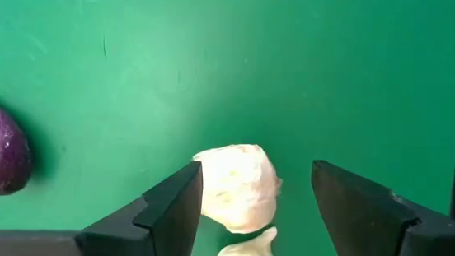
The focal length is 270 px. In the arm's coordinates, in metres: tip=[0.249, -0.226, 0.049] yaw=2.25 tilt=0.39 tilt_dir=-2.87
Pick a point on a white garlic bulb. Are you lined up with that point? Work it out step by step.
White garlic bulb: pixel (236, 188)
Spot straight below the gripper: (250, 171)
Gap right in the image ~ -0.006 m
Gap up in the image ~ -0.007 m
Image right, in the arm's axes = (cos(yaw), sin(yaw)) = (cos(2.25), sin(2.25)) = (-0.628, 0.778)
Image up, in the arm's axes = (-sin(yaw), cos(yaw)) = (-0.778, -0.628)
Move = gap right * image right + gap up * image up = -0.006 * (-0.628, 0.778) + (-0.007) * (-0.778, -0.628) = (0.009, 0.000) m
Goal = tip + move = (0.249, -0.226) + (0.009, 0.000) = (0.258, -0.226) m
Length of the move = sqrt(0.009**2 + 0.000**2) = 0.009 m
Lined up (within 0.02 m)? 0.009 < 0.02, so yes
